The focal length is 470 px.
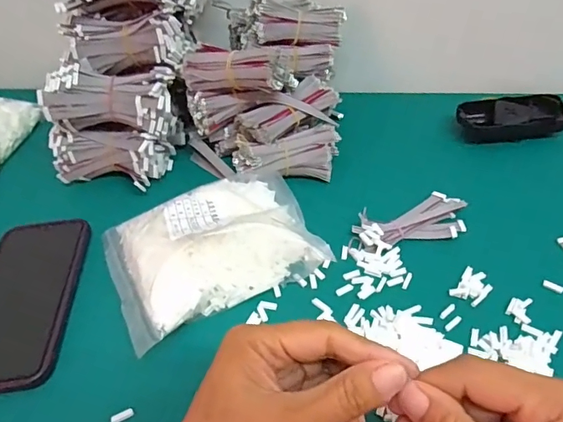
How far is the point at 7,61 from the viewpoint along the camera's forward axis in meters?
0.703

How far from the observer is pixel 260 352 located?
0.702 ft

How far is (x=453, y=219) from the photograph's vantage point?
1.337ft

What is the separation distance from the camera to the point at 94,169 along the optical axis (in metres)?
0.488

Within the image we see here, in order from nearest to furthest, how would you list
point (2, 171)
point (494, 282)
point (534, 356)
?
point (534, 356), point (494, 282), point (2, 171)

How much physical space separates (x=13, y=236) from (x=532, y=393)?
16.70 inches

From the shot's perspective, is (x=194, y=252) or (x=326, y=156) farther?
(x=326, y=156)

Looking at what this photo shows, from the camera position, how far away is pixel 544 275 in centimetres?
35.8

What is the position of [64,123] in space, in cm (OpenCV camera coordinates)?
(-20.5, -8.3, 45.0)

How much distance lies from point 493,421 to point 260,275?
0.202 metres

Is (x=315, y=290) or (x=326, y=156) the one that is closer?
(x=315, y=290)

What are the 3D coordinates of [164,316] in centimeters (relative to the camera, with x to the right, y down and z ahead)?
(-8.2, 7.4, 33.0)

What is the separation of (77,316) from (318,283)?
0.194 meters

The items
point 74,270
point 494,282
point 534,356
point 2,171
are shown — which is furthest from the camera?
point 2,171

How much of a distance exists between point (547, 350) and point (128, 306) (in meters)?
0.299

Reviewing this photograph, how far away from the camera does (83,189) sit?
1.620 feet

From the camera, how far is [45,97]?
0.432m

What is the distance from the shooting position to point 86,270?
403 millimetres

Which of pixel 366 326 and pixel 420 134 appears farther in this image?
pixel 420 134

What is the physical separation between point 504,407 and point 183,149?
415 millimetres

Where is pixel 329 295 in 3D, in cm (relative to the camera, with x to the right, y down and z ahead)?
(3.8, 6.6, 36.3)

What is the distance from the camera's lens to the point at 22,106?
0.575m

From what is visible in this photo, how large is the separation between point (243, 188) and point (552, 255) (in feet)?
0.878
